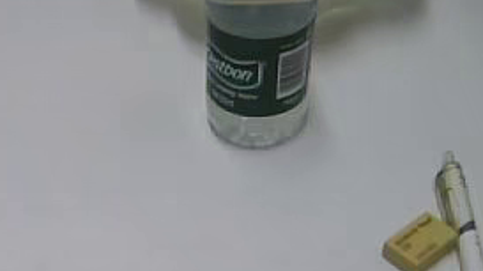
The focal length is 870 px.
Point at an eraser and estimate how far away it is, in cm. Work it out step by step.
Location: (413, 250)
Opposite edges: (394, 264), (446, 224)
Size in the image = sqrt((446 - 394)^2 + (264 - 224)^2) = 66 px
Actual size ≈ 3.5 cm
Depth = focal length * actual size / size in the image = 870 * 3.5 / 66 = 46.1 cm
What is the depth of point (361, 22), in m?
0.58
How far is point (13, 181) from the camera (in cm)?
50.1
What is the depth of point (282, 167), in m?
0.49
